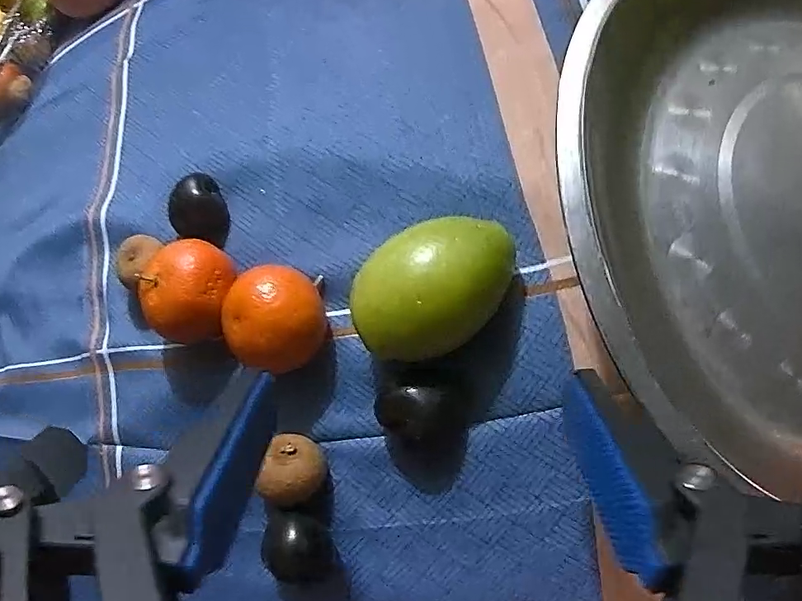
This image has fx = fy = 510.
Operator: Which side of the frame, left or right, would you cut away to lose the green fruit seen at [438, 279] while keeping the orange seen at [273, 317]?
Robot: Right
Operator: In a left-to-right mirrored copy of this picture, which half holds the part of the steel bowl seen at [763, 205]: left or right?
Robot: Left
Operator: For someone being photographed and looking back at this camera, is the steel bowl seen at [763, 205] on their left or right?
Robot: Left
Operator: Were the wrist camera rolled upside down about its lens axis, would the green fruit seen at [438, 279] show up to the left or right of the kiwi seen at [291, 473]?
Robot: Left
